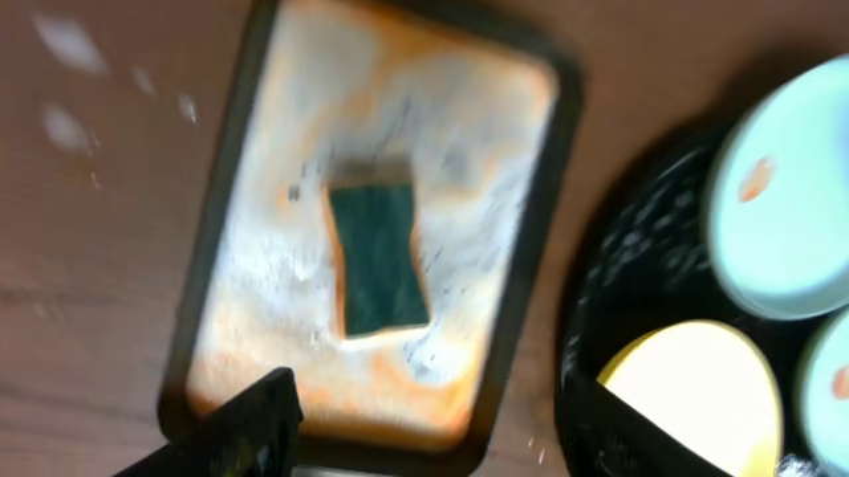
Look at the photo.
Determine, in the wrist camera frame, whether the TCP must shift up or down to point straight at the rectangular orange-stained tray @ 419,84. Answer: up
Along the line the hand is pointing, how far ahead of the fingertips does the rectangular orange-stained tray @ 419,84 lie, in centimetres? Answer: 20.2
distance camera the green sponge @ 373,207
Report lengths in centimetres. Answer: 23.9
How far do I need to slide sideways to line up with the green sponge @ 373,207, in centimetres? Count left as positive. Answer: 3.0
